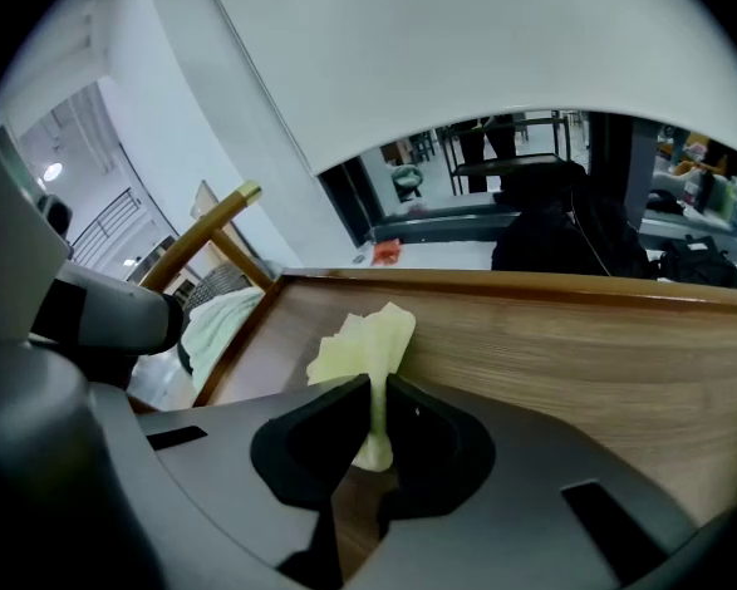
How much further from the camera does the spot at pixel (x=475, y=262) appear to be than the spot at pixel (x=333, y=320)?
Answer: My estimate is 32.5 cm.
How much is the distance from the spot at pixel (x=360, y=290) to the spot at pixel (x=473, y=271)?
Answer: Straight line: 9.8 cm.
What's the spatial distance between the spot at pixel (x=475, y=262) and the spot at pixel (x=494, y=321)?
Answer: Roughly 46.7 cm in a straight line.
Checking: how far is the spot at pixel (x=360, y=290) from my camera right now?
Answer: The camera is 17.4 cm from the spot at pixel (x=360, y=290).
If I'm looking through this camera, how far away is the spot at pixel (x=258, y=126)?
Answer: 39.3 cm or so.
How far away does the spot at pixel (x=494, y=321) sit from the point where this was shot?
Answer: It's about 10.1 cm away.
